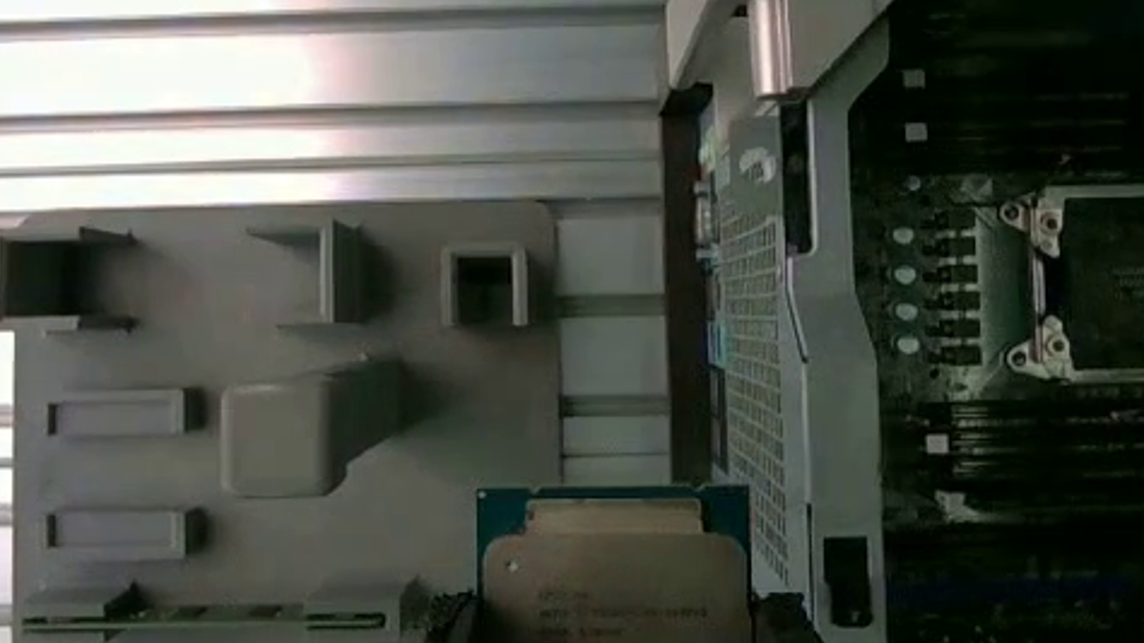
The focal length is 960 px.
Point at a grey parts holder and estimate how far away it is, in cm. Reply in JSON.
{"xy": [261, 432], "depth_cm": 23.9}
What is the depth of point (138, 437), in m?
0.377
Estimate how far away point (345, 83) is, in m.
0.392
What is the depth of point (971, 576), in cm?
35.5
